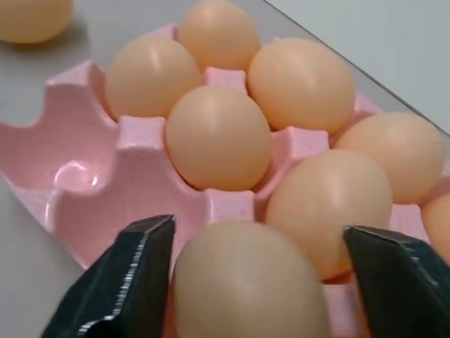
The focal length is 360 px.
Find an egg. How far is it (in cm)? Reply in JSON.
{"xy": [253, 308], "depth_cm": 7.9}
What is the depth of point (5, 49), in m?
0.185
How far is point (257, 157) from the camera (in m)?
0.128
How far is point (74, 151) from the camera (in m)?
0.151
